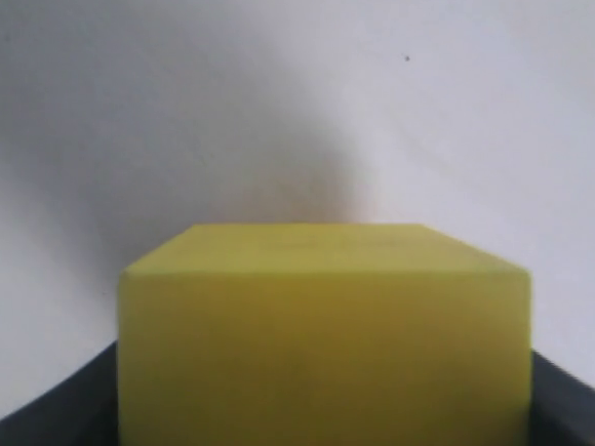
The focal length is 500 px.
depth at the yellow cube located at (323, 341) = 7.2 centimeters
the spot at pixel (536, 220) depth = 15.1 centimeters
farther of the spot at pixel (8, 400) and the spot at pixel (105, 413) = the spot at pixel (8, 400)
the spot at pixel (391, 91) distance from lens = 14.3 centimeters
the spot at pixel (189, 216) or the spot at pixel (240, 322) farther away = the spot at pixel (189, 216)
